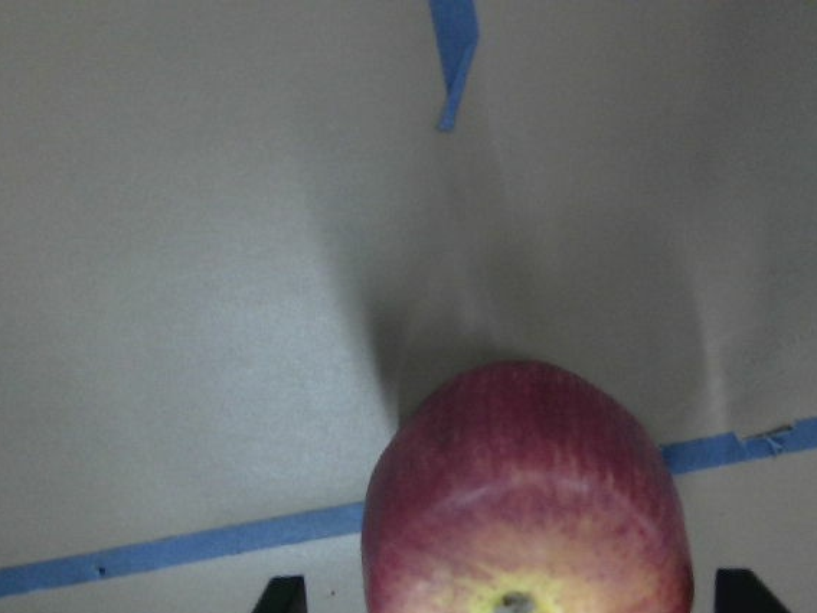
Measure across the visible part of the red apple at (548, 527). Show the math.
Physical span: about 6.5 cm
Edge pixels: (363, 527), (683, 527)
Apparent span = 683 - 363 = 320 px
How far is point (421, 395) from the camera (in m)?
0.181
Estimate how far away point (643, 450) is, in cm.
15.2
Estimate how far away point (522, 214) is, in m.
0.164
